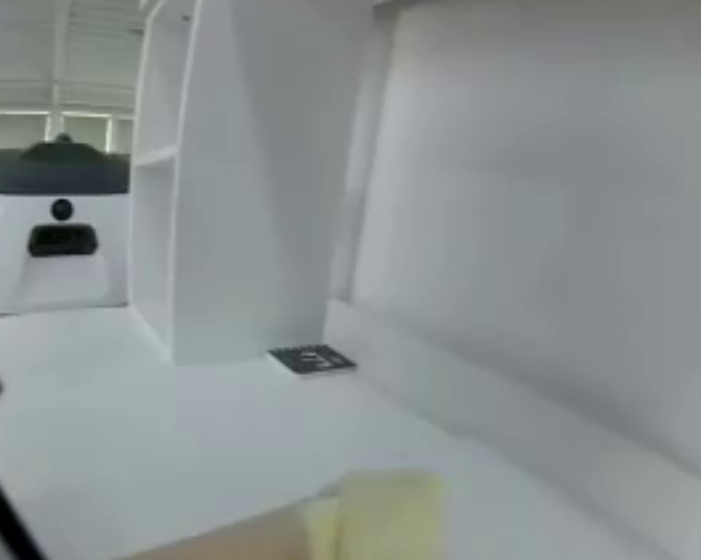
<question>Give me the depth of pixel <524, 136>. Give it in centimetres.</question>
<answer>41.0 centimetres.</answer>
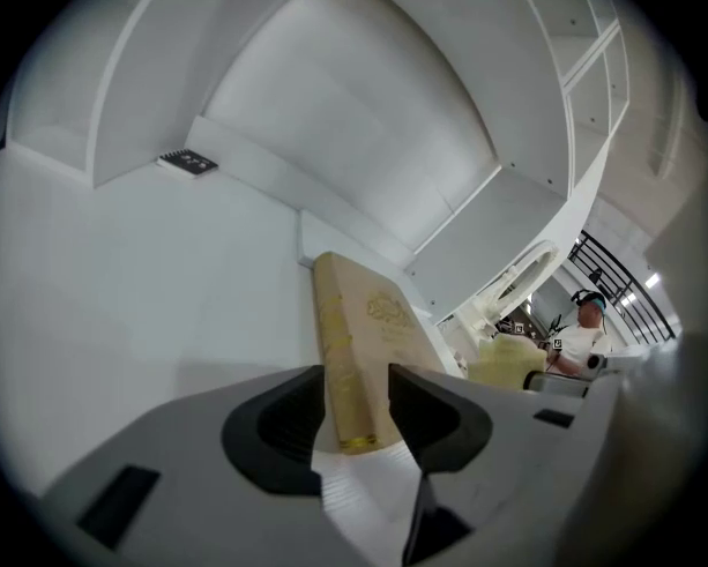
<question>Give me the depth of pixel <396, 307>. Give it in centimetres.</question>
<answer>24.6 centimetres.</answer>
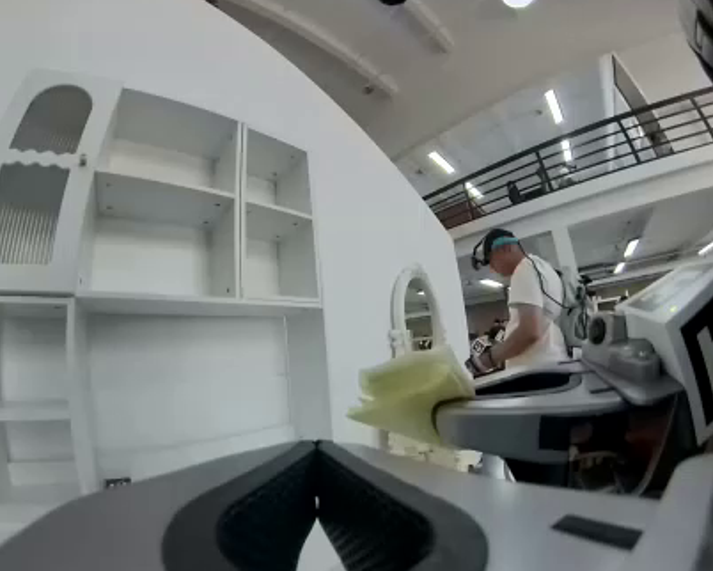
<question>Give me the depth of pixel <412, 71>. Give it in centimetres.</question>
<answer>463.7 centimetres.</answer>
